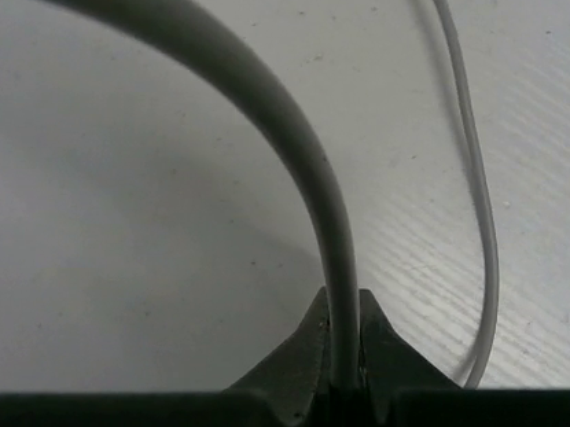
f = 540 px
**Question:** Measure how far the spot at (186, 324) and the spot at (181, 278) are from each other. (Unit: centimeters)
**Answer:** 1.6

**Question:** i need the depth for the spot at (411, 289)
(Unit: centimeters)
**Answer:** 18.0

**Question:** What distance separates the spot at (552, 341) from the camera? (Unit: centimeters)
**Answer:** 17.6

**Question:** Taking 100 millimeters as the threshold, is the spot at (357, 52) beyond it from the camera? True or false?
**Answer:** true

